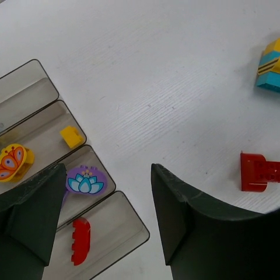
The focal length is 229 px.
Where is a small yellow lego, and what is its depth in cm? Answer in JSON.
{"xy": [71, 137], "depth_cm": 34.8}
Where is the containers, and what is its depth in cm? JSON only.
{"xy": [120, 201], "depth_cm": 36.7}
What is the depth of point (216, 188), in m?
0.369
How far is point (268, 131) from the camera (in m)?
0.384
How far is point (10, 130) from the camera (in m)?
0.336
